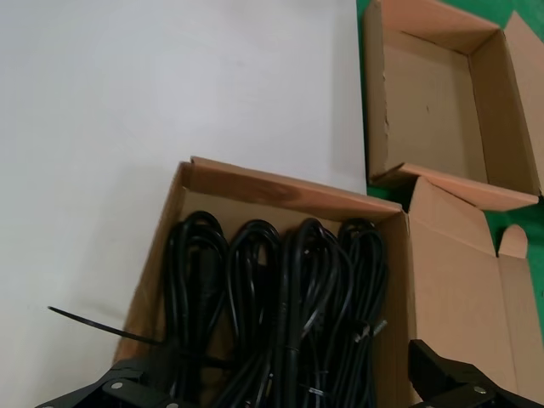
> the depth at the box at pixel <280, 191>? Tell me briefly.
It's 26.7 centimetres away.
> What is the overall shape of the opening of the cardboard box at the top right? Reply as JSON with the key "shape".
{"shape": "rectangular"}
> From the box at pixel <280, 191>, how far is the spot at pixel <405, 364>? Tell me briefly.
Just about 16.3 centimetres.
> In this picture, how far from the camera is the spot at pixel <258, 192>? Tell me briefly.
The camera is 27.2 centimetres from the spot at pixel <258, 192>.
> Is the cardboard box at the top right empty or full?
Empty
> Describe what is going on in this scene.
Bundles of black cables are packed in an open cardboard box, with another open cardboard box at the top right. A white surface fills much of the left side, and some green shows on the right. Black gripper parts are visible along the bottom edge.
> For this photo, is the spot at pixel <202, 48> or the spot at pixel <15, 69> closer to the camera? Tell me briefly.
the spot at pixel <15, 69>
